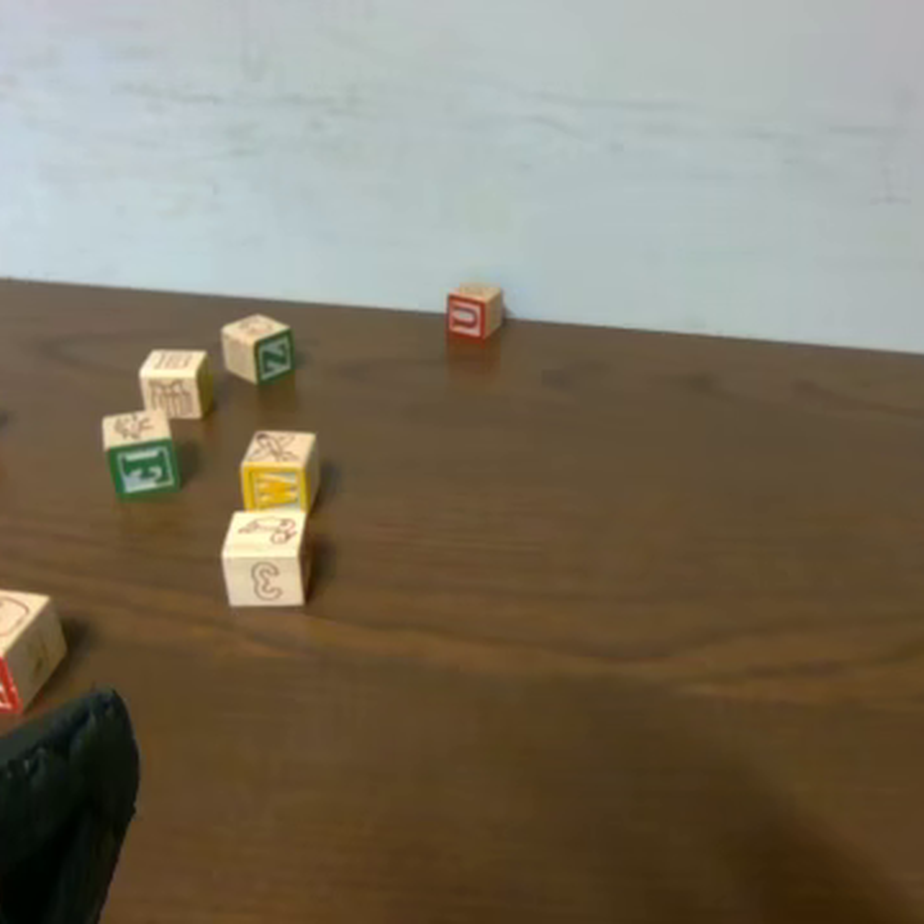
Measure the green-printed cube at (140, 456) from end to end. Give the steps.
Real span ≈ 3.8 cm
Endpoints: (134, 415), (147, 493)
Span in pixels = √((147 − 134)² + (493 − 415)²) = 79 px
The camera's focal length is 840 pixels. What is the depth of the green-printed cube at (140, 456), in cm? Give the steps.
Depth = focal length × real span / span in pixels = 840 × 3.8 / 79 = 40.4 cm
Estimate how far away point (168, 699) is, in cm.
30.1
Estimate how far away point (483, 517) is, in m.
0.408
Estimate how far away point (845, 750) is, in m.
0.302
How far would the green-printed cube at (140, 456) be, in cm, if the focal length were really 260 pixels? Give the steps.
Depth = focal length × real span / span in pixels = 260 × 3.8 / 79 = 12.5 cm
